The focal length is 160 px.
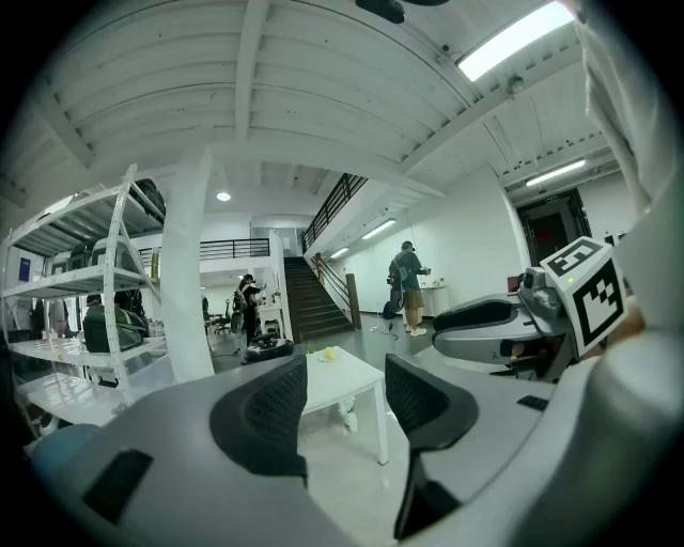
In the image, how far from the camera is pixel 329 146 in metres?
1.538

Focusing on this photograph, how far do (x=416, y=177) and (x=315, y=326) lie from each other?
3463 mm

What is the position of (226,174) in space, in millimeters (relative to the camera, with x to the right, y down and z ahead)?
(-4655, -3958, 4870)

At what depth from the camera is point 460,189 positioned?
7.832 feet

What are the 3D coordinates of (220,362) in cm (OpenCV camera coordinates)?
(-212.3, 149.6, 215.9)

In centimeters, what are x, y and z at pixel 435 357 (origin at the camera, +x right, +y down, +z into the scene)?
(121.3, 110.2, 186.6)

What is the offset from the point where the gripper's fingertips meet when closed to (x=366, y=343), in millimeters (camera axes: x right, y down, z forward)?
(349, 1102, 2492)

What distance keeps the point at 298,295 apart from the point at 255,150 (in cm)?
387.9

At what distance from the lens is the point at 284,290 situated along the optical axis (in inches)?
118.43

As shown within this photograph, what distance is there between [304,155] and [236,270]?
246.07 inches

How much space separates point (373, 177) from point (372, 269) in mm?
3210

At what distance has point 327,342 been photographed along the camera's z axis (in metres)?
2.909

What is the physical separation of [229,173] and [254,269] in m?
4.066

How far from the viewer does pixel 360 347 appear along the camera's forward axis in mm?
2446

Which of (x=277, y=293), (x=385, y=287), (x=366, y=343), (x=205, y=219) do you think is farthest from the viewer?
(x=205, y=219)

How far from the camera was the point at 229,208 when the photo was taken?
592.9cm

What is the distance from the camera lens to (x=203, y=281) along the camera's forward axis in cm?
565.5

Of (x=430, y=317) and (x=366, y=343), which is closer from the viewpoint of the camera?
(x=366, y=343)

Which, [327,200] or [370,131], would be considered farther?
[327,200]

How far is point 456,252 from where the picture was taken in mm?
2649

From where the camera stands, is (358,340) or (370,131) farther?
(358,340)

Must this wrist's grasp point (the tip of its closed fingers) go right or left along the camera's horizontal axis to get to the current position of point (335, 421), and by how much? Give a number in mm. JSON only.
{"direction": "left", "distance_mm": 95}

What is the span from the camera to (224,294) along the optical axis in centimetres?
605.1

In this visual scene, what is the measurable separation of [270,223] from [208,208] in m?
2.996

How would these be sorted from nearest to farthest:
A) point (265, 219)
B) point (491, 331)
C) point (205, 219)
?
point (491, 331) < point (205, 219) < point (265, 219)

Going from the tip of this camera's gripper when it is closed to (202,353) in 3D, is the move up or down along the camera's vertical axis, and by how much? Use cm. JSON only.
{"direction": "down", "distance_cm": 53.1}

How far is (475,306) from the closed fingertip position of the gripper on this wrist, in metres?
0.160
